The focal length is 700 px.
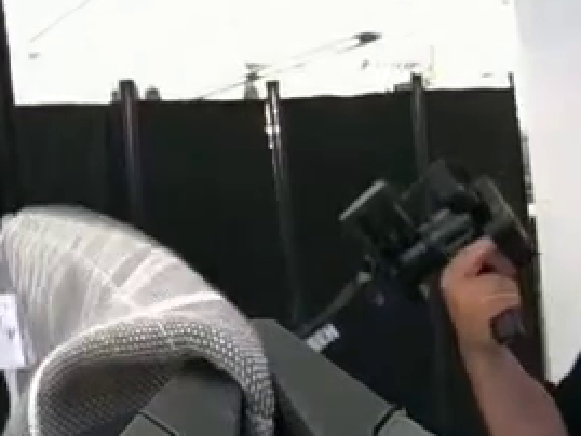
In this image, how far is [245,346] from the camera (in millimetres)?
91

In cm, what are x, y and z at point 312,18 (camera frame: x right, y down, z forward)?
(9.1, -96.8, 346.1)

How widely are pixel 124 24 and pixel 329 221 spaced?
75.41 inches

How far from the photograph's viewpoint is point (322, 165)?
69.61 inches

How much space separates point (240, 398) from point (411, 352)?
182.3 centimetres

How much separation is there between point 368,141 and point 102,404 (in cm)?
180.7

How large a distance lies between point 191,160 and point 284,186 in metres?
0.250

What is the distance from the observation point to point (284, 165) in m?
1.702

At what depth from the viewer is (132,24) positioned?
10.513 ft

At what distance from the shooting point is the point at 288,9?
11.221ft

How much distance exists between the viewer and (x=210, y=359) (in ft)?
0.285

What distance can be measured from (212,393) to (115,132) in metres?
1.446

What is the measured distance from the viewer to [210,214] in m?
1.560

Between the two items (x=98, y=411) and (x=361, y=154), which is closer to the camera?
(x=98, y=411)

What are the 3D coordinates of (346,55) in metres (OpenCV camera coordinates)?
(0.262, -0.804, 3.545)

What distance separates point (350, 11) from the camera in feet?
11.550

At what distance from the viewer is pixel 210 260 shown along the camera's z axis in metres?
1.544

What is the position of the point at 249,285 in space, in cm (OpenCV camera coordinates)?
(-9.8, 15.5, 159.3)

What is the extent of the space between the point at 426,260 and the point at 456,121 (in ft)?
4.812
